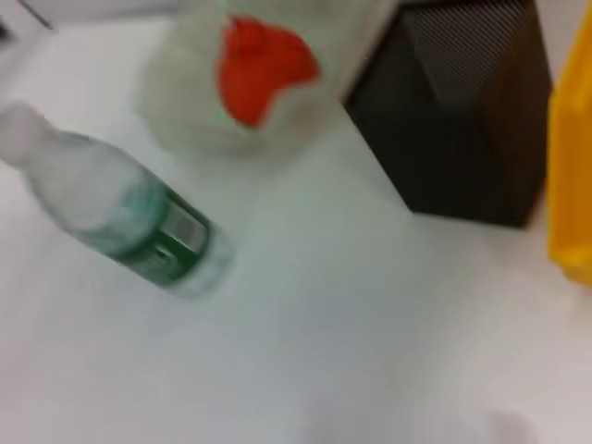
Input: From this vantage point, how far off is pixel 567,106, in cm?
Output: 20.3 centimetres
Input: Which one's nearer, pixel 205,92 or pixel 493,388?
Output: pixel 493,388
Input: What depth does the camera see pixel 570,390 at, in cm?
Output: 26.3 centimetres
